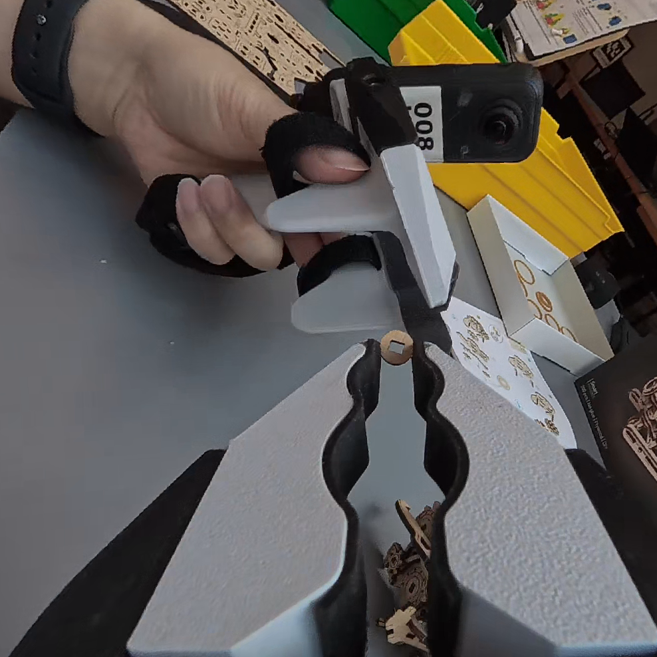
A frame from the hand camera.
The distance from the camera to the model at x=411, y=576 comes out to twenty-two centimetres.
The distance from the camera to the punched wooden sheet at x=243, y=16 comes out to fifty-three centimetres.
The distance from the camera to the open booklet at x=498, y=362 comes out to forty-five centimetres.
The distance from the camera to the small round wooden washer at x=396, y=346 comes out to fifteen centimetres.
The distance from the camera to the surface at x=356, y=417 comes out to ten centimetres.
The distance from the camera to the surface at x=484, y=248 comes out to fifty-seven centimetres.
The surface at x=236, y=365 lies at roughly twenty-eight centimetres from the camera.
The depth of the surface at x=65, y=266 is twenty-five centimetres.
